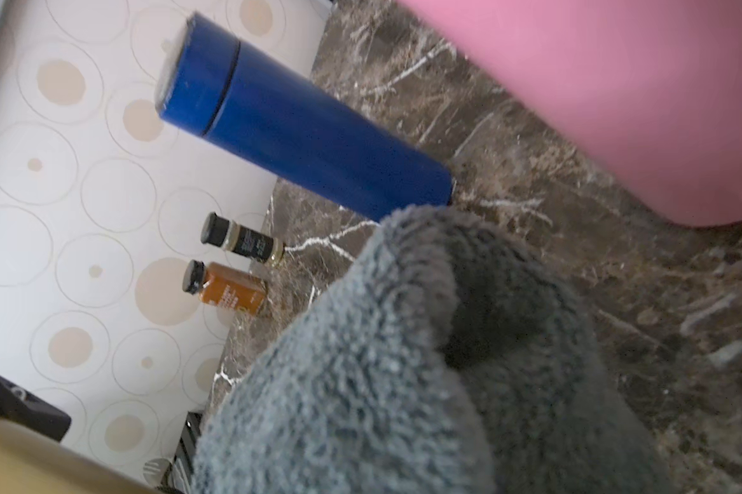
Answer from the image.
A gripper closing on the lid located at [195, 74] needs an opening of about 3.7 cm.
